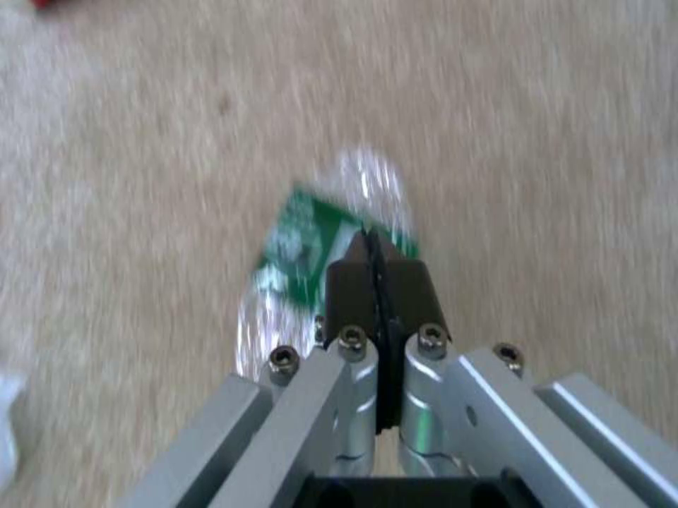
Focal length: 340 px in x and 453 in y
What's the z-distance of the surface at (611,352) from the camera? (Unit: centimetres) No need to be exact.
18
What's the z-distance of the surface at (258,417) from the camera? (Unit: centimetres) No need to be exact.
8
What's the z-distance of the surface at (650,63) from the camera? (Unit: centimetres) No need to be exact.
20
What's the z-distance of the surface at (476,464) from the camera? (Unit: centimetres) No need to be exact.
8
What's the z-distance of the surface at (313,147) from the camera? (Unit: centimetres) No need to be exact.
25
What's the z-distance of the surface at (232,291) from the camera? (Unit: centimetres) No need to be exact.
24
